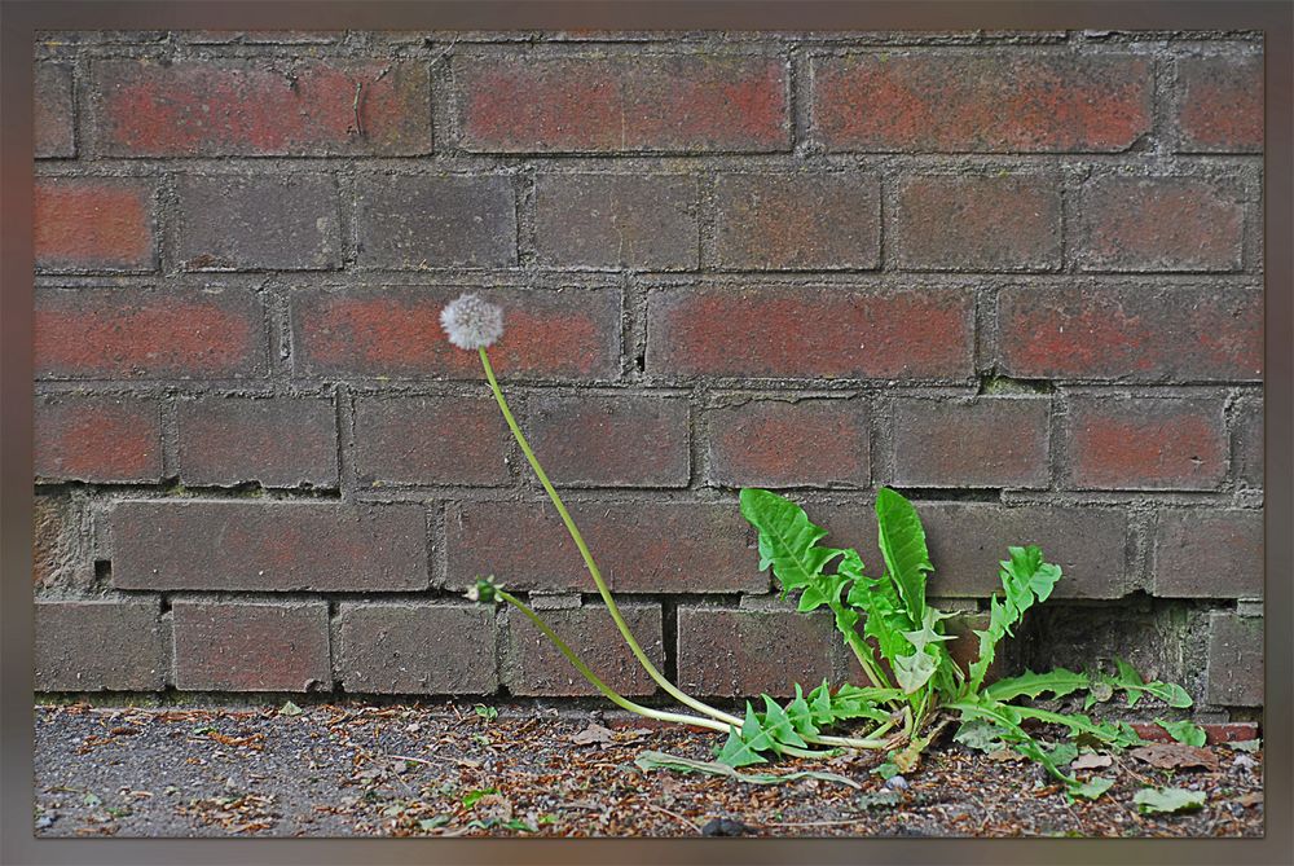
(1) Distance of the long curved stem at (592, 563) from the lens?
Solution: It's 0.929 meters away.
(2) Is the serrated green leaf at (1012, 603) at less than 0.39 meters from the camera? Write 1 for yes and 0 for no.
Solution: 0
